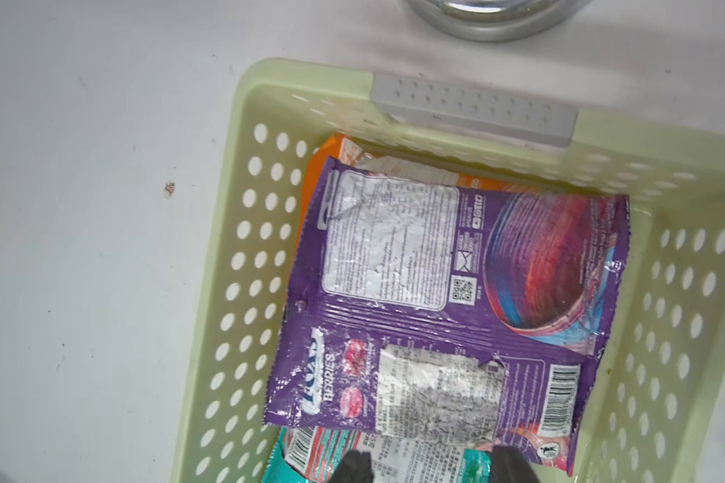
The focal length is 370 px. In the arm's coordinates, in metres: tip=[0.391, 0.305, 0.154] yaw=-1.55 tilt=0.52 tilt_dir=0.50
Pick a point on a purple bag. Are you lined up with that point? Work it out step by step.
Purple bag: pixel (422, 304)
Going straight down, the gripper lands at: (453, 353)
Offset right in the picture ≈ -0.016 m
Offset up in the picture ≈ 0.022 m
Picture right, in the arm's axes = (cos(yaw), sin(yaw)) = (cos(-1.55), sin(-1.55)) = (0.021, -1.000)
Picture up, in the arm's axes = (-sin(yaw), cos(yaw)) = (1.000, 0.021)
Move = offset right * picture right + offset up * picture up = -0.016 * (0.021, -1.000) + 0.022 * (1.000, 0.021) = (0.022, 0.016) m
Target = tip + move = (0.391, 0.305) + (0.022, 0.016) = (0.413, 0.321) m
Length of the move = sqrt(0.022^2 + 0.016^2) = 0.027 m
Lined up (within 0.02 m)? 0.027 >= 0.02, so no
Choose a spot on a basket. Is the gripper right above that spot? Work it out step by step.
Basket: pixel (214, 304)
Going straight down, the gripper lands at: (453, 353)
Offset right in the picture ≈ -0.110 m
Offset up in the picture ≈ 0.023 m
Picture right, in the arm's axes = (cos(yaw), sin(yaw)) = (cos(-1.55), sin(-1.55)) = (0.021, -1.000)
Picture up, in the arm's axes = (-sin(yaw), cos(yaw)) = (1.000, 0.021)
Move = offset right * picture right + offset up * picture up = -0.110 * (0.021, -1.000) + 0.023 * (1.000, 0.021) = (0.021, 0.110) m
Target = tip + move = (0.391, 0.305) + (0.021, 0.110) = (0.412, 0.415) m
Length of the move = sqrt(0.021^2 + 0.110^2) = 0.112 m
Lined up (within 0.02 m)? 0.112 >= 0.02, so no
